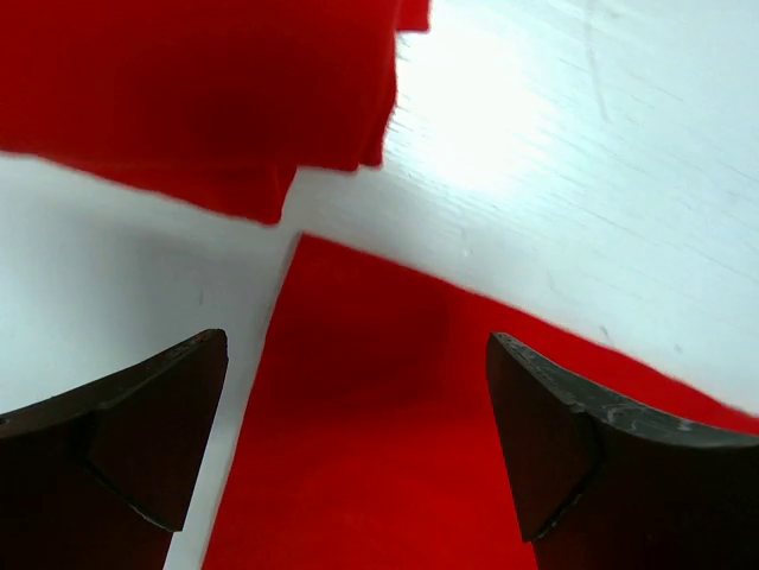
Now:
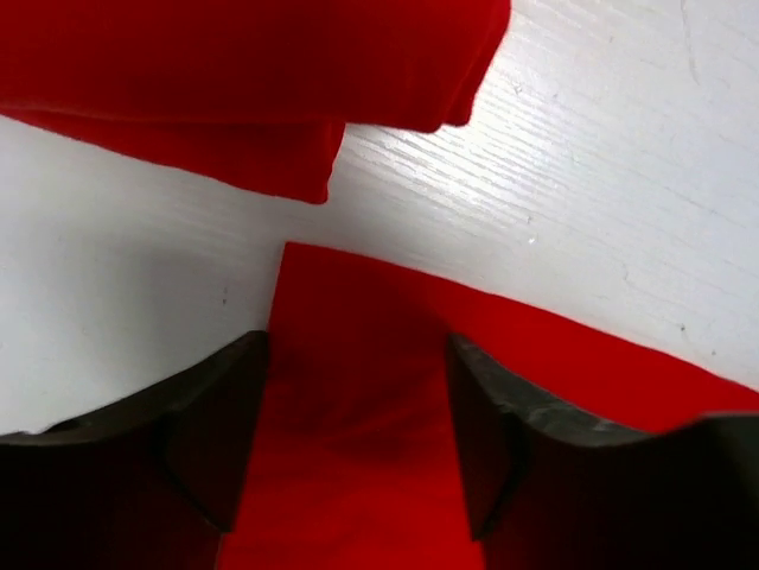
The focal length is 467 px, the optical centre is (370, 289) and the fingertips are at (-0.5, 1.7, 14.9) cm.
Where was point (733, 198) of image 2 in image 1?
[643, 218]
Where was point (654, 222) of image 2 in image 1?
[573, 238]
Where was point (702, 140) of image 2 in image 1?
[613, 169]
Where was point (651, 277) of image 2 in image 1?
[575, 284]
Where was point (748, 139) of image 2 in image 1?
[654, 169]
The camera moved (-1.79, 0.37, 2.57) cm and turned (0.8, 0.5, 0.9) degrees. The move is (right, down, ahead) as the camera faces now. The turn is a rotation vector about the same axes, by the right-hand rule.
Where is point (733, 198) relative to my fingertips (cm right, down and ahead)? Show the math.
Match in image 1: (643, 218)
Lens distortion: small
Corrected for the turn = (643, 218) rotated by (-0.8, -0.5, -0.9) degrees = (636, 221)
Disparity in x = 636 - 733 = -97 px
Pixels from centre = 636 - 370 = 266 px
Depth = (focal length * move right - pixels from centre * move ahead) / disparity = (467 * (-1.79) - 266 * 2.57) / (-97) = (-835.93 - 683.62) / (-97) = -1519.55 / (-97) = 15.7 cm
Right of the camera ≈ 12.4 cm
Down from the camera ≈ -3.1 cm
From the fingertips = (right, down, depth) - fingertips = (12.4, -3.1, 15.7) - (-0.5, 1.7, 14.9) = (12.9, -4.8, 0.8) cm
Between the fingers? no
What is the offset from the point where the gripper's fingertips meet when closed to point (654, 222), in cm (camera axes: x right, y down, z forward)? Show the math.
Match in image 1: (573, 238)
Lens distortion: small
Corrected for the turn = (573, 238) rotated by (-0.8, -0.5, -0.9) degrees = (567, 242)
Disparity in x = 567 - 654 = -87 px
Pixels from centre = 567 - 370 = 197 px
Depth = (focal length * move right - pixels from centre * move ahead) / disparity = (467 * (-1.79) - 197 * 2.57) / (-87) = (-835.93 - 506.29) / (-87) = -1342.22 / (-87) = 15.4 cm
Right of the camera = (x - centre x) * depth / focal length = (654 - 370) * 15.4 / 467 = 9.4 cm
Down from the camera = (y - centre y) * depth / focal length = (222 - 289) * 15.4 / 467 = -2.2 cm
From the fingertips = (right, down, depth) - fingertips = (9.4, -2.2, 15.4) - (-0.5, 1.7, 14.9) = (9.9, -3.9, 0.5) cm
Between the fingers? no
